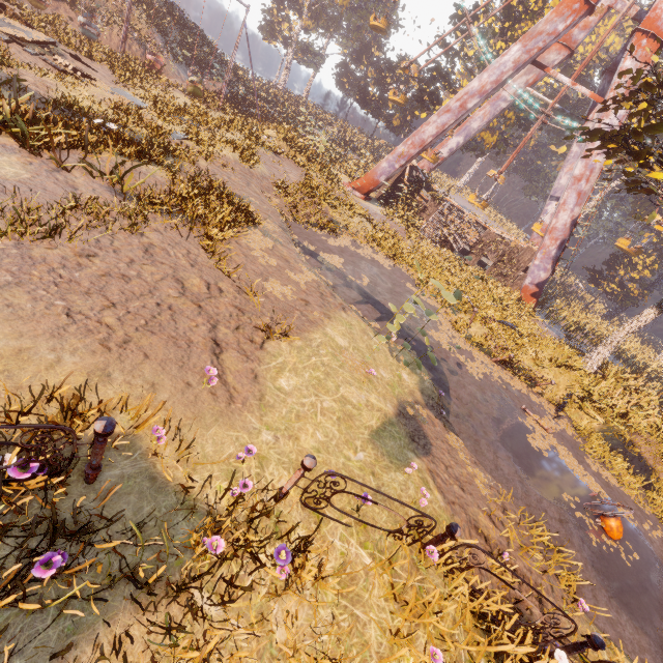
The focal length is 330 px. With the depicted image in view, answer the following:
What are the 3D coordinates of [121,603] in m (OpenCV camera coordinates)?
(-1.76, 2.28, 2.78)

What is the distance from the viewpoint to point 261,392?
5289 millimetres

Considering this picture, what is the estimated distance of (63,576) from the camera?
272cm

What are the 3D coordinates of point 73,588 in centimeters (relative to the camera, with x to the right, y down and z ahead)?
(-210, 209, 270)

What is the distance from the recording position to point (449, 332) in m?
13.7

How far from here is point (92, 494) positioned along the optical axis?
3.23 metres

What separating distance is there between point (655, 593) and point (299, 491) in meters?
9.22

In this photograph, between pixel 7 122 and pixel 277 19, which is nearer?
pixel 7 122

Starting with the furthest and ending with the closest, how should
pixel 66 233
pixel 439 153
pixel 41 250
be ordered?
pixel 439 153
pixel 66 233
pixel 41 250

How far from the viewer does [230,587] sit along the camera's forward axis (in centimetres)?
295

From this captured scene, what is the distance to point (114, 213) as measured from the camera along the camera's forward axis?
6.91 metres

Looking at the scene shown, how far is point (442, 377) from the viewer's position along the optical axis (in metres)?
10.3

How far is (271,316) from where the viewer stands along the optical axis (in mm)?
7047

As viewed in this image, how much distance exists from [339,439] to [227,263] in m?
4.84

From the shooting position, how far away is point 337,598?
11.3 ft

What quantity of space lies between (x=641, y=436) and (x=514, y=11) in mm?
35804

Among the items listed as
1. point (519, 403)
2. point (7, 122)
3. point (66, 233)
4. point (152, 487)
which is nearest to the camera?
point (152, 487)

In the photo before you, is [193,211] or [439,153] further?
[439,153]

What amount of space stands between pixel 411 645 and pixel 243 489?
2203 millimetres

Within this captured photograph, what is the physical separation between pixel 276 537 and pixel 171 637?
127 centimetres

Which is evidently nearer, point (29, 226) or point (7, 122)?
point (29, 226)

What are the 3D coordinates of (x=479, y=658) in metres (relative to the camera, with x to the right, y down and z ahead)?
(1.49, 3.30, 3.35)

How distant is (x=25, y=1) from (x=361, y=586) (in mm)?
33059
